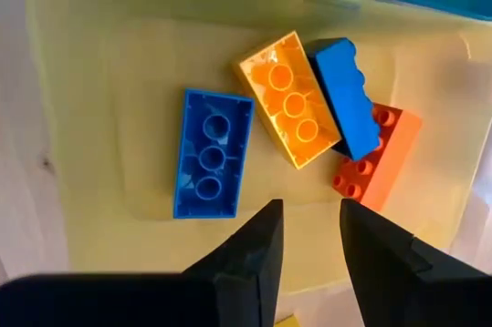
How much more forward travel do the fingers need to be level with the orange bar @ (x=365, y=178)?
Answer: about 6.9 cm
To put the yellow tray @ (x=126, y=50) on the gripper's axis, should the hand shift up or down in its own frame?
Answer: up
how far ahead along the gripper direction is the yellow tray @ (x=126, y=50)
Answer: about 5.1 cm
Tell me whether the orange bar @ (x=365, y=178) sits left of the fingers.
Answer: no
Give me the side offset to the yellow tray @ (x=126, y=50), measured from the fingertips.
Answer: left by 8.6 cm
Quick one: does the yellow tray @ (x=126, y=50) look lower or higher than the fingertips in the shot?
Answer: higher
